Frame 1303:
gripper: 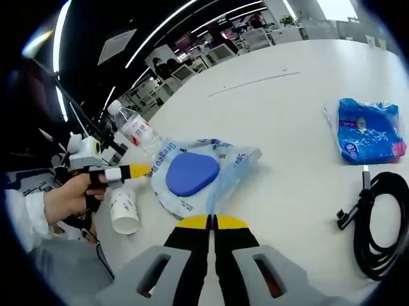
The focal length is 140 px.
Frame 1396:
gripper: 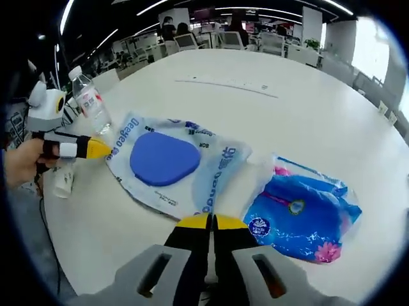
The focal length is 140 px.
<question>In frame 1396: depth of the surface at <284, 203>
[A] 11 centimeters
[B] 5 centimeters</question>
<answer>A</answer>
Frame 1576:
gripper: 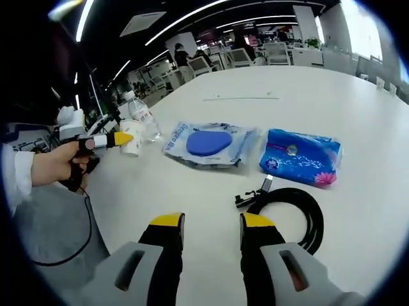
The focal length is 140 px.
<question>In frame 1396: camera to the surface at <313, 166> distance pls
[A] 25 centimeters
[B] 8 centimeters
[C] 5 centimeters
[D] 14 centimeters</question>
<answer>D</answer>
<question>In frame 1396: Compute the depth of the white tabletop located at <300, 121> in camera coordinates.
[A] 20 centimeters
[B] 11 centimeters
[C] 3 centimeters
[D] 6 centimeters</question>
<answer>A</answer>
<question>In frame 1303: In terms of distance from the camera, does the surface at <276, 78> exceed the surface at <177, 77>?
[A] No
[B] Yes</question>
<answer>A</answer>
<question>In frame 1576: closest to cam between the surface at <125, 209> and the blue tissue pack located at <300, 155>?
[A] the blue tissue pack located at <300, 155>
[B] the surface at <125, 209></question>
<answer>A</answer>
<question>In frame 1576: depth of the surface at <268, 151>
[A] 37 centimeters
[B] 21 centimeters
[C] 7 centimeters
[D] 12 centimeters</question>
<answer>B</answer>
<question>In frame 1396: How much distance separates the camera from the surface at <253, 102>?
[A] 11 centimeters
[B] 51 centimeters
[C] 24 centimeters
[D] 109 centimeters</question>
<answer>C</answer>
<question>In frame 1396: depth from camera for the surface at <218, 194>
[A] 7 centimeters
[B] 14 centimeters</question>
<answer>B</answer>
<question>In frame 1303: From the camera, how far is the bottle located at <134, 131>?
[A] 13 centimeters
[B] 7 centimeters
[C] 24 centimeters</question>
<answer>C</answer>
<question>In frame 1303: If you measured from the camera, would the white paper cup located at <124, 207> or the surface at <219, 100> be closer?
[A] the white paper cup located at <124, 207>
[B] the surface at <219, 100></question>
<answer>A</answer>
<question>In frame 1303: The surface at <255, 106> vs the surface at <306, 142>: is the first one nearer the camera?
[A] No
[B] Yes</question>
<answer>A</answer>
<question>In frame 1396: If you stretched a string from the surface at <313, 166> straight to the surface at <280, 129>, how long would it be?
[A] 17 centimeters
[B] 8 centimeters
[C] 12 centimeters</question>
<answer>B</answer>
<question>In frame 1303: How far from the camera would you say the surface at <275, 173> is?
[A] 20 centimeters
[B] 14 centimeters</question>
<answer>B</answer>
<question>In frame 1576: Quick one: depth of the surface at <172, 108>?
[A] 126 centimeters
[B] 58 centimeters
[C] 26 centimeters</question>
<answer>B</answer>
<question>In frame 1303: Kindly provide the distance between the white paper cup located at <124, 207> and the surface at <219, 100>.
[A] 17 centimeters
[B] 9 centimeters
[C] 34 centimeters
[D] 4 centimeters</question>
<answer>C</answer>
